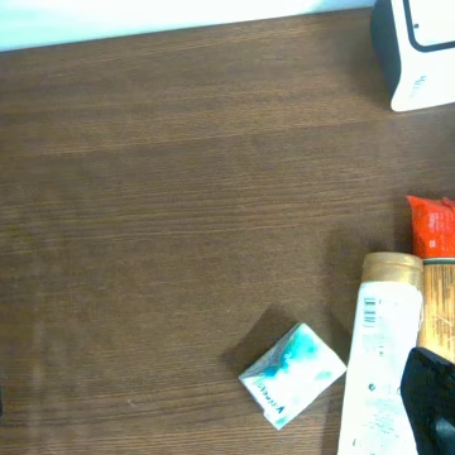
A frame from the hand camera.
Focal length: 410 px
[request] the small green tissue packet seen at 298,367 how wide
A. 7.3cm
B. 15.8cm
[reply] A.
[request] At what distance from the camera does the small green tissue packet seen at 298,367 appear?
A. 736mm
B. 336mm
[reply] B.
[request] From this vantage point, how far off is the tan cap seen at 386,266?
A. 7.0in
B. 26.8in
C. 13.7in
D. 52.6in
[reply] C.
